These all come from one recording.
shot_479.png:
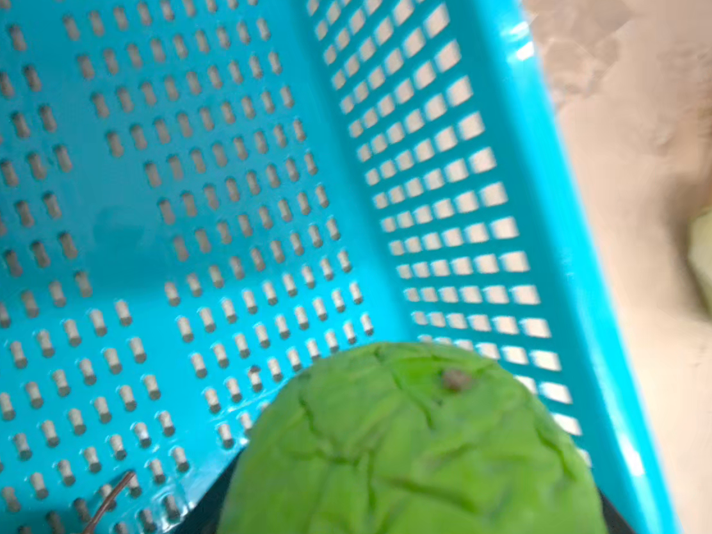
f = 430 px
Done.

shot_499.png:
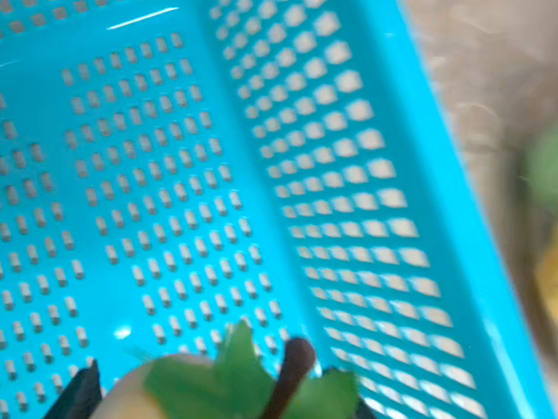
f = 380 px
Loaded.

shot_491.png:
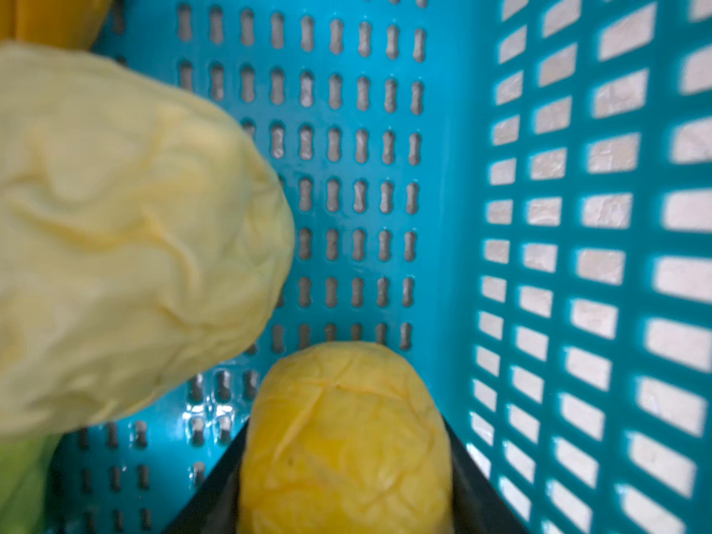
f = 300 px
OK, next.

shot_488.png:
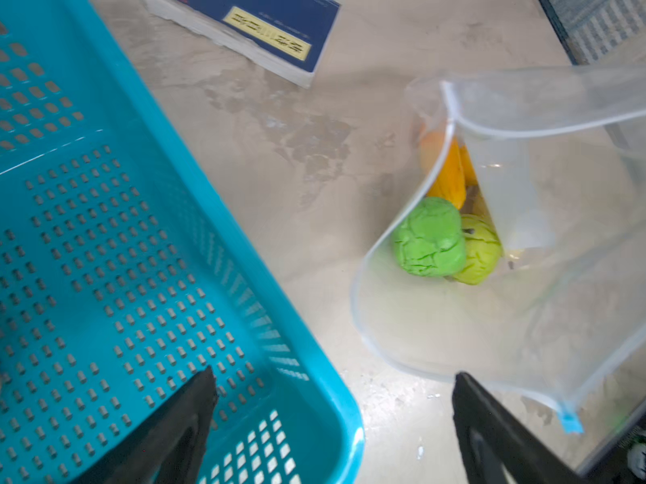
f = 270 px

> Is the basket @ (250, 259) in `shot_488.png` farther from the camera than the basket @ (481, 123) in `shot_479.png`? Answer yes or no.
yes
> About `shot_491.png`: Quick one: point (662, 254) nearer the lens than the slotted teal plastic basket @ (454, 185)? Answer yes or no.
yes
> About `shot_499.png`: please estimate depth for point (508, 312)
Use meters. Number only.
0.138
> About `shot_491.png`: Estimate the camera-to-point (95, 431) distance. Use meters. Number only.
0.108
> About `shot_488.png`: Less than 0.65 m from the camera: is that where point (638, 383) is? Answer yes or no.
yes
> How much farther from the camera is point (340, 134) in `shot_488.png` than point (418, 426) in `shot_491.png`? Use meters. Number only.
0.244
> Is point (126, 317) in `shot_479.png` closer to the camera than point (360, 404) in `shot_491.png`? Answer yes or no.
no
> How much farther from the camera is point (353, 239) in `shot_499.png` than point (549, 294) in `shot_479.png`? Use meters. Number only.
0.046
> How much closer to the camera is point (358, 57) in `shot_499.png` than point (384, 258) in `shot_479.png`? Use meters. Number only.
0.073
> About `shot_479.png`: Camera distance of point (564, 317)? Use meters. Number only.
0.123
